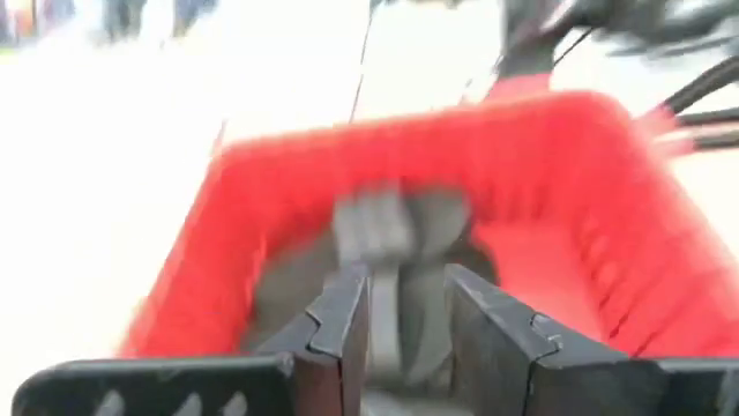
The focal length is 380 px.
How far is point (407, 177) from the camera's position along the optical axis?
36.5 cm

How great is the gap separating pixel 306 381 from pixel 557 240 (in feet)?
1.470

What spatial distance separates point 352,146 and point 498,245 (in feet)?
0.718

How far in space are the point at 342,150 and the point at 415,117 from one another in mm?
70

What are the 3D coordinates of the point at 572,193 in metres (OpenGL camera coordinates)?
(0.221, 0.020, -0.412)

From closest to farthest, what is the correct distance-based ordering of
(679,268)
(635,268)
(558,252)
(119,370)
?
(119,370) → (679,268) → (635,268) → (558,252)

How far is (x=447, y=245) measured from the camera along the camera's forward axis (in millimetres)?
323

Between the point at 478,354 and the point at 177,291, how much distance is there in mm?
247

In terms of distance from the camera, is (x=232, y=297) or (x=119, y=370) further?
(x=232, y=297)

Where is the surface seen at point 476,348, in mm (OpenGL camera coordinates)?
(23, -30, -83)

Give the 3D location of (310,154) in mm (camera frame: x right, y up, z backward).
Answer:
(-56, 51, -333)

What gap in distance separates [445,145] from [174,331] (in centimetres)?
26.6

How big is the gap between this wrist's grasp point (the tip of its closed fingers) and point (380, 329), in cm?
19.0

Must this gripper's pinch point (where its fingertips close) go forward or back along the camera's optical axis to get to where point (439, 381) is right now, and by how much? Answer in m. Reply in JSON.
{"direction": "forward", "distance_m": 0.168}

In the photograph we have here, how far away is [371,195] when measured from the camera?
361 mm

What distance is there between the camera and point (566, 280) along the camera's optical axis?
40.4 centimetres

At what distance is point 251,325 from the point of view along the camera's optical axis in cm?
36.1

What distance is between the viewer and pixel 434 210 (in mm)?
354

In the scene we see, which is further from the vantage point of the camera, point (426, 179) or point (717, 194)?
point (717, 194)

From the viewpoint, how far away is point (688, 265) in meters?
0.250

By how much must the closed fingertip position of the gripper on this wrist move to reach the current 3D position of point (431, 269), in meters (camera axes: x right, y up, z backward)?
(0.039, -0.030, -0.206)

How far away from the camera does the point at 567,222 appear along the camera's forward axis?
43.6 centimetres

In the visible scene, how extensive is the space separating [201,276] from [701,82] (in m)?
0.598

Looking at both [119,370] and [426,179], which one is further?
[426,179]

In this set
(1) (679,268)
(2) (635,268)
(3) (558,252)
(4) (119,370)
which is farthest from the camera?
(3) (558,252)

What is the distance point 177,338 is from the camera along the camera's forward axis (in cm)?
26.5

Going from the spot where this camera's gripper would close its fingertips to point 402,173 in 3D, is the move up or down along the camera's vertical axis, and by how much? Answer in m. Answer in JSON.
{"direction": "up", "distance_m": 0.055}
